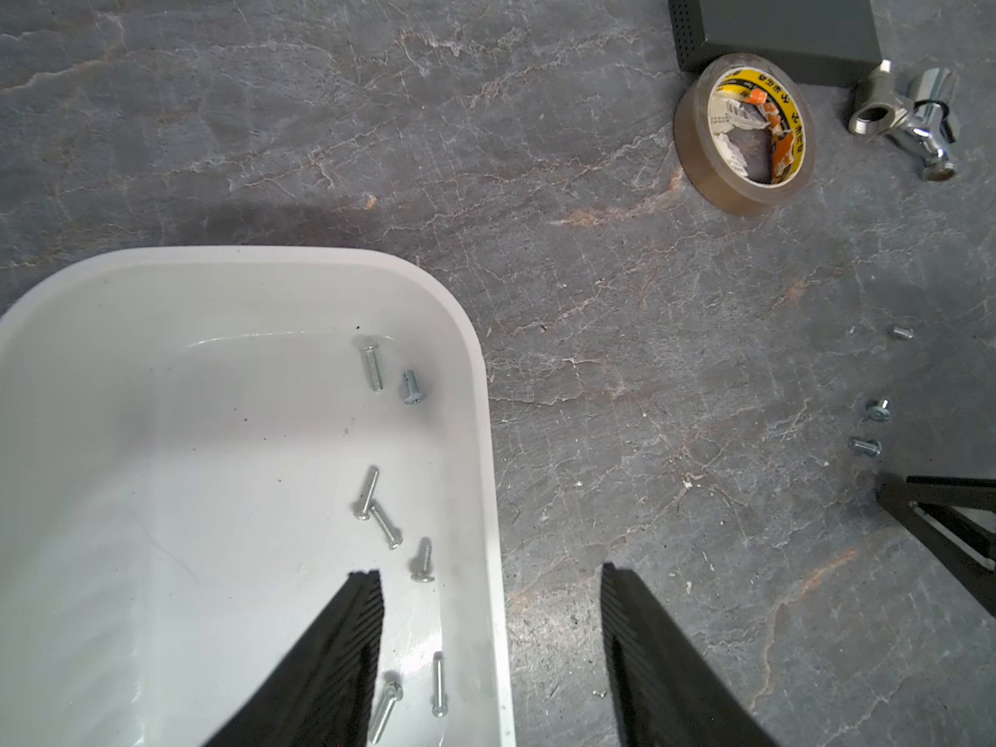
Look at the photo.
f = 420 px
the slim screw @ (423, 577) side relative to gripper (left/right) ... left
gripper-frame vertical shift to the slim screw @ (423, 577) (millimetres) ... 90 down
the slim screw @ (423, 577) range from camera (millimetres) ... 202
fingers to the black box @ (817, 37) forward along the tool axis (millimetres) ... 295
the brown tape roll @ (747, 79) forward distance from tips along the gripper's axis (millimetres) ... 274
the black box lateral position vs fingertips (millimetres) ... 234 to the right
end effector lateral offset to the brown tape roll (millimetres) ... 180 to the right
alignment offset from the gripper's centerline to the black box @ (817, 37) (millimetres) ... 234 to the right / 148 up
